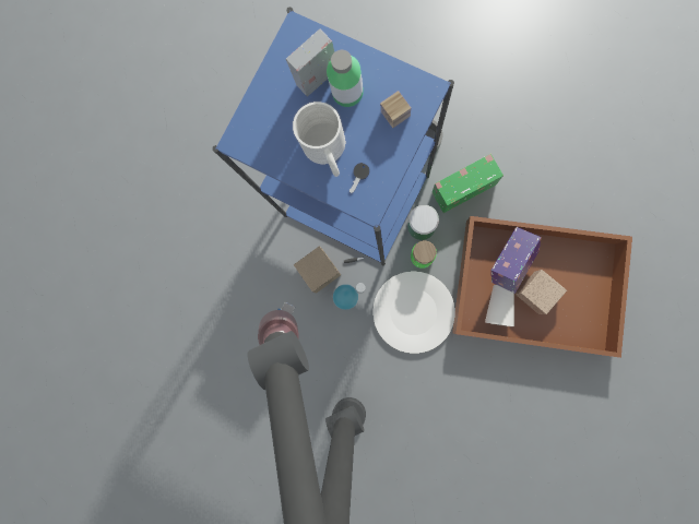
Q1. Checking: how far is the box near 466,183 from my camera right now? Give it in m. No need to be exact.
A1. 1.3

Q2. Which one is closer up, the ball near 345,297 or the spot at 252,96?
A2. spot at 252,96

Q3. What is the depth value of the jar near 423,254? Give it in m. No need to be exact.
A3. 1.3

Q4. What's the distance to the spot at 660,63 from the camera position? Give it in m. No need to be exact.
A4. 1.4

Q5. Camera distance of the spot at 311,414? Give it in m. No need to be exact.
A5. 1.4

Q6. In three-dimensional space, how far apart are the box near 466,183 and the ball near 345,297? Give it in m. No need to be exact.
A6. 0.4

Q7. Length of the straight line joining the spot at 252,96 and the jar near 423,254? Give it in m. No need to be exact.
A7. 0.6

